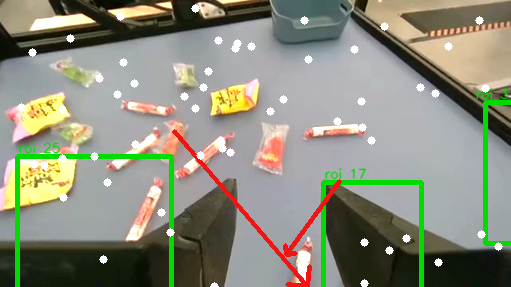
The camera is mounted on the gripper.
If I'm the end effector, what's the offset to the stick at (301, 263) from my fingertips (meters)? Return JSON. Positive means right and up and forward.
{"right_m": 0.030, "up_m": -0.131, "forward_m": 0.088}

